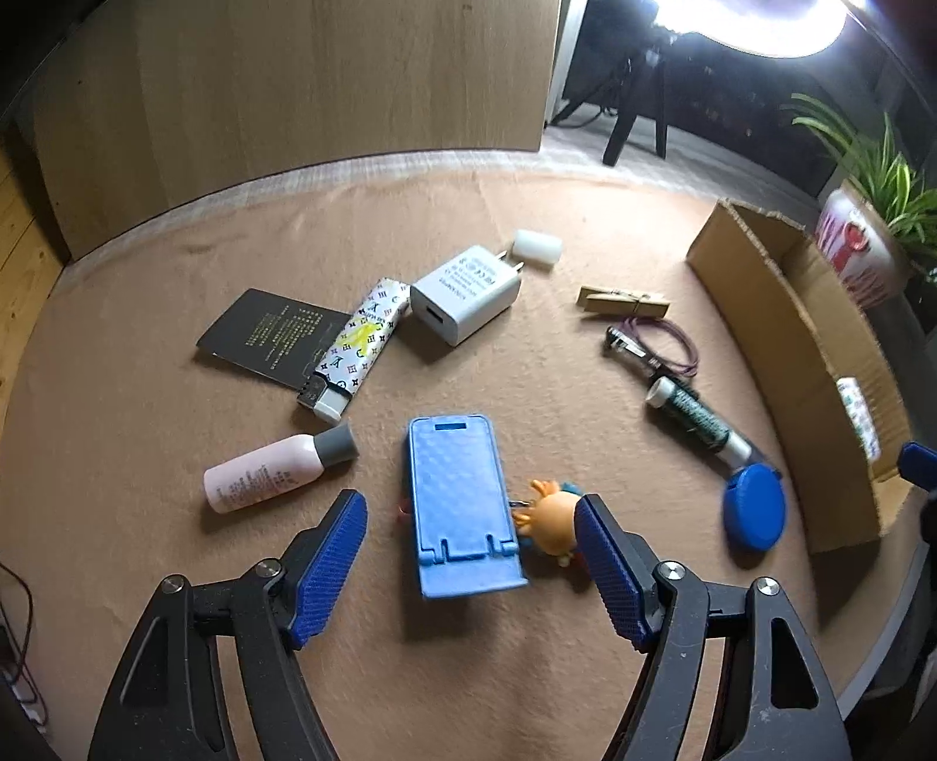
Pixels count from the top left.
If I tell a helper to swap the green tube with the white charger, in which direction would they carry the white charger across the image, right or left?
=> right
If this shot were displayed mirrored, like a selfie preview, is the black card at (267, 337) on the right or left of the blue round lid?
=> right
When a scanner sweeps this picture from top to bottom, does it reach the white charger earlier than the pink bottle at (276, 472)?
=> yes
Project the centers of the green tube and the black card at (267, 337) onto the image's horizontal axis. Which end of the resulting interval, right or left, comes from the black card at (267, 337)?
=> left
To keep the blue round lid in view, which half of the photo should you cover, the right or left?
=> left
If the wooden clothespin and the patterned lighter were packed into a tray keeping their left-to-right order from the photo, which end would the wooden clothespin go in, right or left?
=> right
